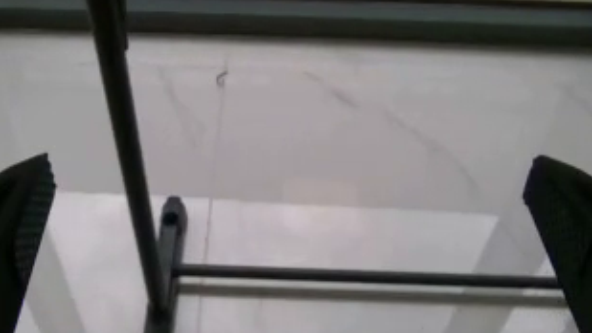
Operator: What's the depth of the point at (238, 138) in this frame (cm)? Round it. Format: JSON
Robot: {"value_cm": 114}
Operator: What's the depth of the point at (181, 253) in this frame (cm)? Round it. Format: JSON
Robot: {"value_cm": 94}
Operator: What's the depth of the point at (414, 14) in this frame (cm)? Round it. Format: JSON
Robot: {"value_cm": 136}
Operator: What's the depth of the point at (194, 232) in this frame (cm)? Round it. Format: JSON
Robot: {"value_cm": 99}
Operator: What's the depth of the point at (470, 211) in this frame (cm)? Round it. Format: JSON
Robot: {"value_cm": 106}
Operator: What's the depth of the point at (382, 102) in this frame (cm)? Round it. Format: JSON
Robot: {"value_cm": 124}
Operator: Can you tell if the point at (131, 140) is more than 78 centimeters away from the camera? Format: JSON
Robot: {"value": false}
